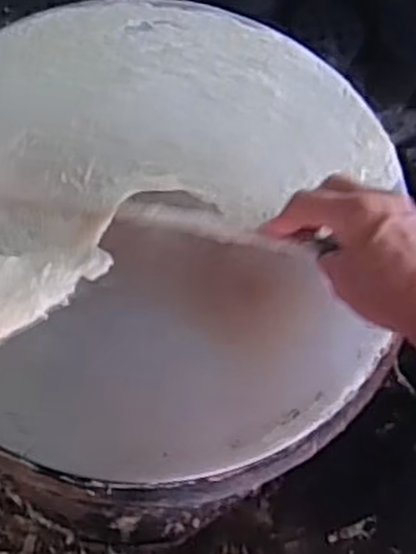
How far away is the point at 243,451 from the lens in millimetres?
488

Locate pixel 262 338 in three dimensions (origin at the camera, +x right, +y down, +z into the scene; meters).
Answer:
(0.034, 0.039, 0.499)

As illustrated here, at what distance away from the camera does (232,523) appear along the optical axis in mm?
1080

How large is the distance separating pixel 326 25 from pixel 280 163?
25.07 inches

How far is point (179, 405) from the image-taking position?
487 mm

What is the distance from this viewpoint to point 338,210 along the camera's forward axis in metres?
0.45

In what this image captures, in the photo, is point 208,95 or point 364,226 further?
point 208,95

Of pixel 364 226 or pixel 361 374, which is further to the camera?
pixel 361 374

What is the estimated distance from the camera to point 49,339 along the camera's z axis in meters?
0.49

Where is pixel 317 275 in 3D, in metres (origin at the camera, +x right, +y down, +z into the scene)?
(0.069, -0.001, 0.501)

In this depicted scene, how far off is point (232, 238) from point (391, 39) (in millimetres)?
785

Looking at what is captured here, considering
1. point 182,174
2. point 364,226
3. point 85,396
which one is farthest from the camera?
point 182,174

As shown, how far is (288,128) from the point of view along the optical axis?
0.58 m

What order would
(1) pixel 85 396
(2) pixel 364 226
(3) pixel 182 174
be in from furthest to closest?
(3) pixel 182 174 > (1) pixel 85 396 > (2) pixel 364 226

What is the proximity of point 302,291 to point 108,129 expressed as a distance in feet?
0.60

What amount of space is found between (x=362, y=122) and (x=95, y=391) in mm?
287

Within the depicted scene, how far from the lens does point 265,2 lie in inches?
43.15

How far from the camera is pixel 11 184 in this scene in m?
0.53

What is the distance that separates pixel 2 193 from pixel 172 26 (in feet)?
0.65

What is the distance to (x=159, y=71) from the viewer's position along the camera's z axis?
58.2 centimetres

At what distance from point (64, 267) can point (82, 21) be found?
22.1cm

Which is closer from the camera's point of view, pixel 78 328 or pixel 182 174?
pixel 78 328

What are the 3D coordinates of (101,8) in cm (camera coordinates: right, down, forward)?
(-8.7, -21.8, 61.4)
